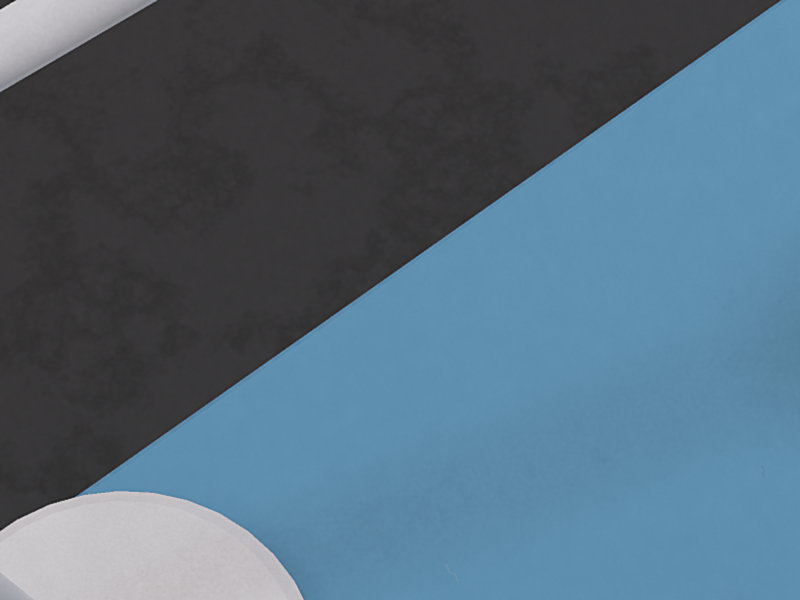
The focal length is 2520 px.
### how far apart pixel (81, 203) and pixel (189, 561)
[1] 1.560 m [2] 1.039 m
2

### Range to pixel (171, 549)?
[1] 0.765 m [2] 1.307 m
1

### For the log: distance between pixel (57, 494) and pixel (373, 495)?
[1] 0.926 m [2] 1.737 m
1

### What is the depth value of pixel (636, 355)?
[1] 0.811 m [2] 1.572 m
1

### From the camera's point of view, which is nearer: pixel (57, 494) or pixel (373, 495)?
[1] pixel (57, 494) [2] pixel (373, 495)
2

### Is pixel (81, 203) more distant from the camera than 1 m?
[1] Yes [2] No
1

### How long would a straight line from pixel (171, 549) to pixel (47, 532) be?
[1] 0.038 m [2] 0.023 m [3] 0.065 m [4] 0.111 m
1

